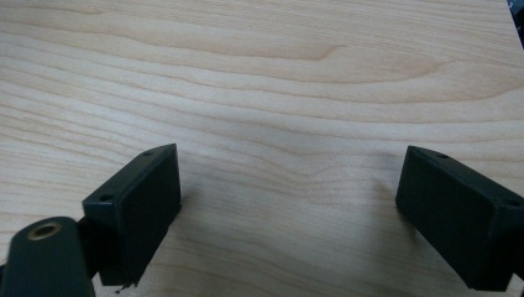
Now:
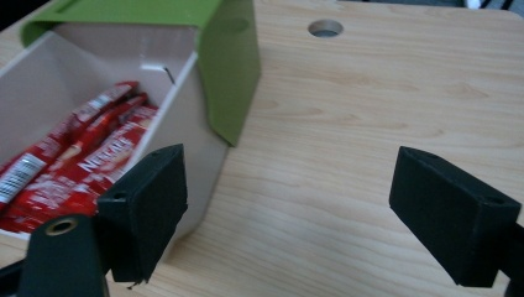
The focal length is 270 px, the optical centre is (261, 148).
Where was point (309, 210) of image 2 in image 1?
[108, 40]
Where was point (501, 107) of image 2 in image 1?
out of view
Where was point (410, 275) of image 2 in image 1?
[239, 105]
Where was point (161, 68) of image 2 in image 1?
out of view
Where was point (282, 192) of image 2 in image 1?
[73, 22]
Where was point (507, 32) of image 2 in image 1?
out of view
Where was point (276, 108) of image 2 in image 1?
out of view
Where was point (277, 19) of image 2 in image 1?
out of view
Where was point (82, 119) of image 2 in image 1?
out of view
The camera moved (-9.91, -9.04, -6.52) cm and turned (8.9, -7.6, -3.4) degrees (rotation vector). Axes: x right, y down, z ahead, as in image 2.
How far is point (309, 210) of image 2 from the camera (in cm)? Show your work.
Match in image 1: (108, 40)
Lens distortion: small
With the camera's turn undone = (108, 40) rotated by (-8.9, 7.6, 3.4) degrees = (163, 84)
Shift in x = 163 - 309 = -146 px
Pixels from centre = 163 - 261 = -98 px
Depth = (focal length × move right - pixels from centre × move ahead) / shift = (270 × (-9.91) - (-98) × (-6.52)) / (-146) = (-2675.7 - 638.96) / (-146) = -3314.66 / (-146) = 22.7 cm
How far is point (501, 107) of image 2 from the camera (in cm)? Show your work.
Match in image 1: out of view, so can't triangulate
Depth ≈ 27.2 cm
